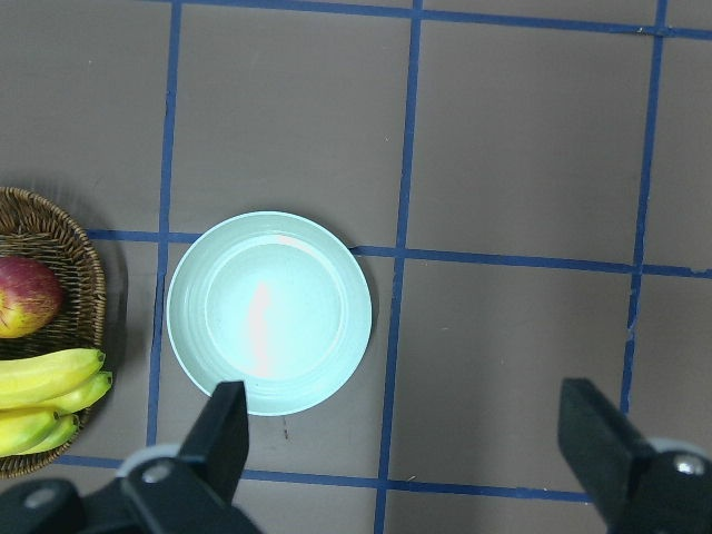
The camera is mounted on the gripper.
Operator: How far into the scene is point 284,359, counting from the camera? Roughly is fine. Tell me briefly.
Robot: About 52 cm from the camera.
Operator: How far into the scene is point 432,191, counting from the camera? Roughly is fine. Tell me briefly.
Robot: About 52 cm from the camera.
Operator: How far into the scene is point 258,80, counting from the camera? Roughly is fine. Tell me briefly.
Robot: About 52 cm from the camera.
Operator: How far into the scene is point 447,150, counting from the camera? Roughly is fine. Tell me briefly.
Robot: About 52 cm from the camera.
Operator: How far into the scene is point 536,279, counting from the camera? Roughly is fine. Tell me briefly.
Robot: About 53 cm from the camera.
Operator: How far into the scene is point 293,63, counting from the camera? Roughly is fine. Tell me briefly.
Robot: About 52 cm from the camera.
